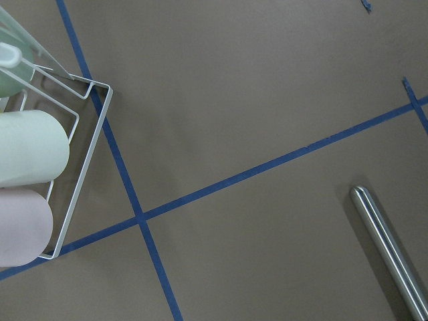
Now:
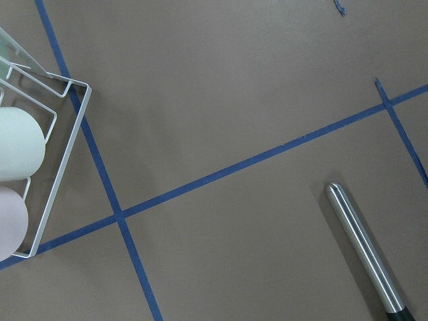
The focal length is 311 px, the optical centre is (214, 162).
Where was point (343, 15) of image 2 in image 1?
[369, 12]
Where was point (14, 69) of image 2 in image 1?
[37, 71]
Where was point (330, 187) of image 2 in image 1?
[356, 191]
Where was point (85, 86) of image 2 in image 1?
[106, 88]
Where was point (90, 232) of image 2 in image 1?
[112, 234]
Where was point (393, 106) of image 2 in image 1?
[421, 106]
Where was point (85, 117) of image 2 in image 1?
[106, 118]
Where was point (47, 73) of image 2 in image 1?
[69, 75]
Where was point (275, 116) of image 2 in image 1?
[299, 116]
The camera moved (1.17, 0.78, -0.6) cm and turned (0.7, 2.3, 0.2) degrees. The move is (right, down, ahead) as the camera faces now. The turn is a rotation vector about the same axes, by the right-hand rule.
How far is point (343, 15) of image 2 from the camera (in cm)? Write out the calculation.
In image 1: (369, 12)
Lens distortion: small
Without the rotation = (369, 12) rotated by (-0.7, -2.3, -0.2) degrees = (352, 19)
Disparity in x = 352 - 343 = 9 px, too small to triangulate
Estimated depth ≈ 46.4 cm
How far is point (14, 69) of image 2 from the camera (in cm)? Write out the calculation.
In image 1: (37, 71)
Lens distortion: small
Without the rotation = (37, 71) rotated by (-0.7, -2.3, -0.2) degrees = (20, 74)
Disparity in x = 20 - 14 = 6 px, too small to triangulate
Estimated depth ≈ 41.8 cm
